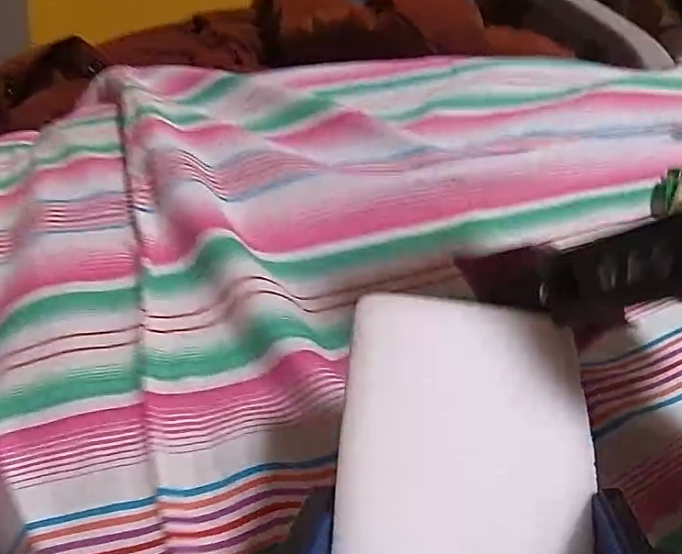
1. For the spot at <95, 484> and the spot at <105, 322>, which is farther from the camera?
The spot at <105, 322>.
2. For the spot at <259, 315> and the spot at <517, 295>, which is farther from the camera?
The spot at <259, 315>.
3. For the spot at <190, 548> and the spot at <603, 30>, which is farther from the camera?
The spot at <603, 30>.
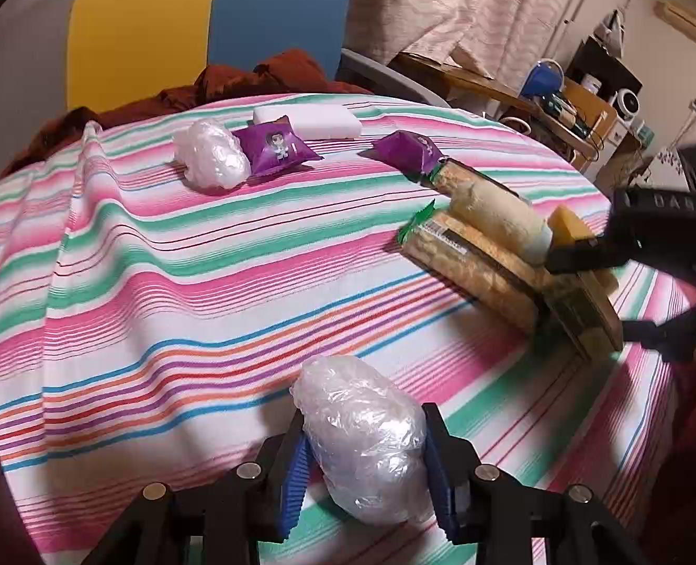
4. For the spot at <630, 287> and the spot at <340, 257>, which is farther from the camera?
The spot at <630, 287>.
5. For the spot at <316, 330> and the spot at <206, 181>, which is farther from the camera?
The spot at <206, 181>.
6. For the spot at <437, 530> and the spot at <447, 516>, which is farther from the camera?
The spot at <437, 530>.
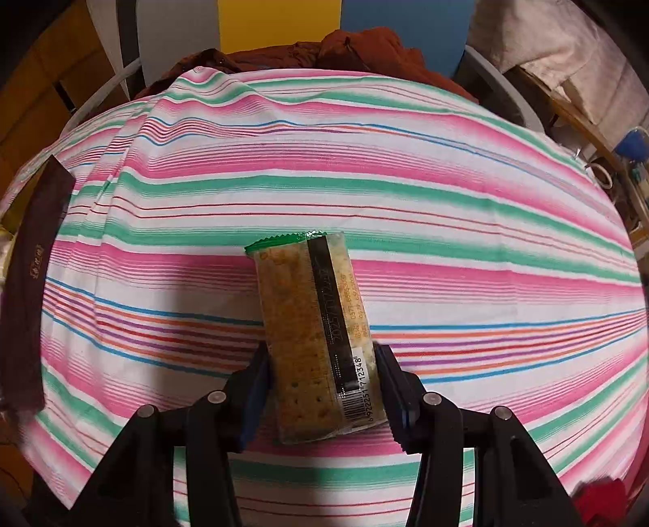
7. For the spot at <522, 173> and the spot at <318, 332>, which is farther from the camera?
The spot at <522, 173>.
8. For the spot at <227, 282> and the spot at <169, 198>, which is farther from the camera?
The spot at <169, 198>.
